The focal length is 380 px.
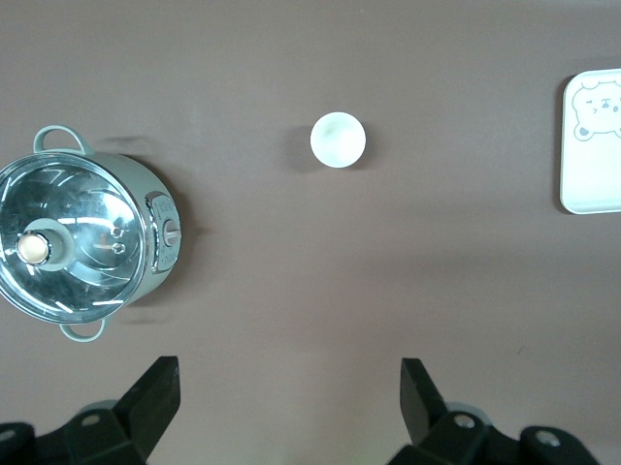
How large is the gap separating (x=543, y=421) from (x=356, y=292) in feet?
1.387

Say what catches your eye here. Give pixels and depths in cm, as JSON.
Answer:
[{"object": "grey-green electric pot", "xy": [83, 243], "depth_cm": 55.5}, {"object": "cream bear-printed tray", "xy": [592, 145], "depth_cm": 59.6}]

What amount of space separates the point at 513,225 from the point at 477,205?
70 mm

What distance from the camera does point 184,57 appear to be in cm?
59.7

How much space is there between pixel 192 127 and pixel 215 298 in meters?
0.294

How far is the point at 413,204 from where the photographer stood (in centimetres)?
62.4

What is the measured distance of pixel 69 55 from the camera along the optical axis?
1.974 ft

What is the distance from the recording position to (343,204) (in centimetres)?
62.7

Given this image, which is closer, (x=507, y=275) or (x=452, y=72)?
(x=452, y=72)

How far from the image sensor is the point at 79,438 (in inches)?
3.93

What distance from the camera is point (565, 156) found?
1.964ft

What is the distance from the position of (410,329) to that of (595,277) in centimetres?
32.3

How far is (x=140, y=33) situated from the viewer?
23.35 inches

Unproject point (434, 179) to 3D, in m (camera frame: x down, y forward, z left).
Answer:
(-0.094, 0.616, -0.198)

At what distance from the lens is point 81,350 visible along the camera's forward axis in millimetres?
686

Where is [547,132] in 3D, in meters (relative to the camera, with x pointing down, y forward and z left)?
(-0.168, 0.598, -0.376)

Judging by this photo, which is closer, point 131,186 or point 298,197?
point 131,186
